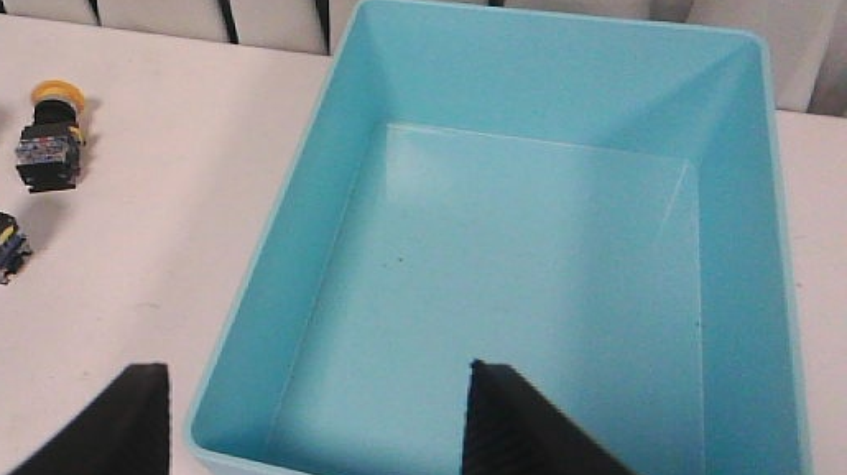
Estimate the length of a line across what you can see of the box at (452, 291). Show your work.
Actual size ≈ 24.4 cm
Edge pixels: (236, 298), (790, 281)
Size in pixels = √((790 - 236)² + (298 - 281)²) = 554 px
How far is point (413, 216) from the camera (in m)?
0.529
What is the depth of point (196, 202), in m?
0.559
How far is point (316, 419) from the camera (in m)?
0.445
